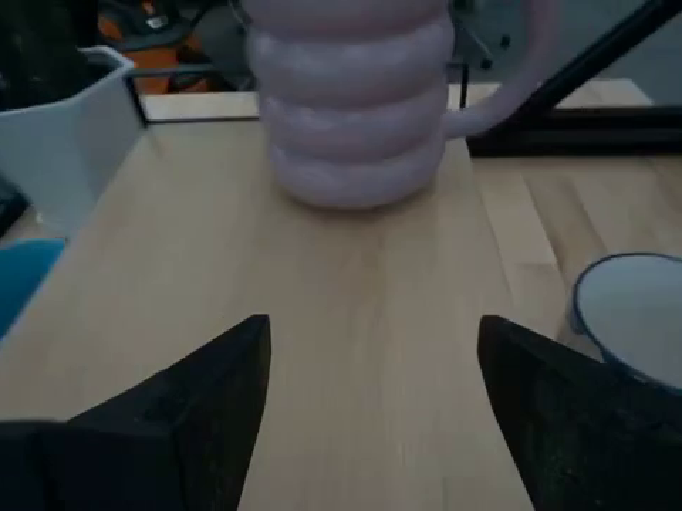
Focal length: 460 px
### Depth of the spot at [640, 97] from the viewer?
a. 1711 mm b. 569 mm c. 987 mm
b

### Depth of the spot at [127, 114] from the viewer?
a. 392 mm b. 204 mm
a

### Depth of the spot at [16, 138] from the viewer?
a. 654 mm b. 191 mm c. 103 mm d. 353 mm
d

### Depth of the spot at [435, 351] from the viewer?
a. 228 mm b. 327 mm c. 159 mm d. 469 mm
c

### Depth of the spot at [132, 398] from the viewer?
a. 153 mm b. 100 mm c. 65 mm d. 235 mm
c

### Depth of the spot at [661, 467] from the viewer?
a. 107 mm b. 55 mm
b

